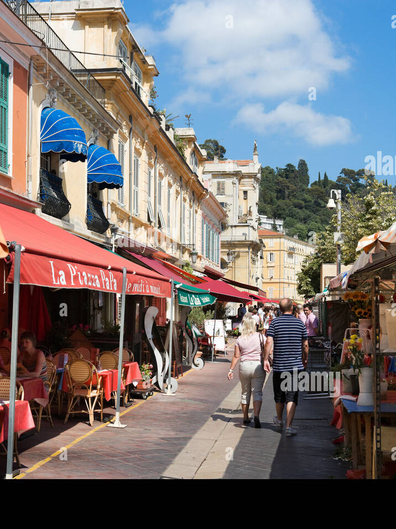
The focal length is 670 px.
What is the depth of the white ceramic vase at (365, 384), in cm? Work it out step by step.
Endpoints: (365, 366), (365, 405)
True span: about 38.3 cm
Apparent span = 405 - 366 = 39 px
Distance from the camera = focal length * true span / apparent span = 670 * 38.3 / 39 = 658.0 cm
